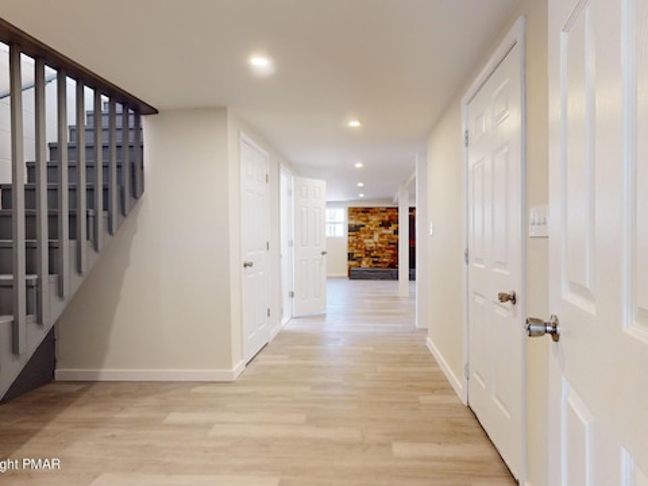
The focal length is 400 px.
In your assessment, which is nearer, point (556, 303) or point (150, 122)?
point (556, 303)

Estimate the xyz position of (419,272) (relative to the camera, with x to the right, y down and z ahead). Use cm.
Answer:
(116, 35, 481)

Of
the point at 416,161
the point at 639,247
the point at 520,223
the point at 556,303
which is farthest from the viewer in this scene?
the point at 416,161

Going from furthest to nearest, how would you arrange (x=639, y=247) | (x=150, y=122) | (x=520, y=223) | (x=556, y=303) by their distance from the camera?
1. (x=150, y=122)
2. (x=520, y=223)
3. (x=556, y=303)
4. (x=639, y=247)

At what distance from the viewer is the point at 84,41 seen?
85.3 inches

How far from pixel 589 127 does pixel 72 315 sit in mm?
3665

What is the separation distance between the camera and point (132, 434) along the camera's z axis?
7.81ft

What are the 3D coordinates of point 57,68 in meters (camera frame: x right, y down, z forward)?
(-1.55, -1.02, 2.44)

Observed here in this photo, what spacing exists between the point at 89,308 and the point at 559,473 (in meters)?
3.40

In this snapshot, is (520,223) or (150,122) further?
(150,122)

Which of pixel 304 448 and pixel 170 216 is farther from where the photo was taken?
pixel 170 216

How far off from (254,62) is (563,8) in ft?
6.25

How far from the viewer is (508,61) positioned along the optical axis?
1836mm

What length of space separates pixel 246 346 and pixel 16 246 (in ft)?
6.31

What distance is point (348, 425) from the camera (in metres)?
2.37

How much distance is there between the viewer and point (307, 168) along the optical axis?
5.80 meters

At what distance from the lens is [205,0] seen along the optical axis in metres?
1.78

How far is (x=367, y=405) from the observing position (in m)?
2.64

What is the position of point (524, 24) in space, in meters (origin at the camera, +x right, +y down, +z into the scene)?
(0.85, -0.93, 1.66)

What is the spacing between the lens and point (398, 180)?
6.89 metres

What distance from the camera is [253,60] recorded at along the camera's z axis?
2335mm

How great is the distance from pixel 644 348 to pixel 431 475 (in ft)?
5.49

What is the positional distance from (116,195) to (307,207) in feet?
10.0
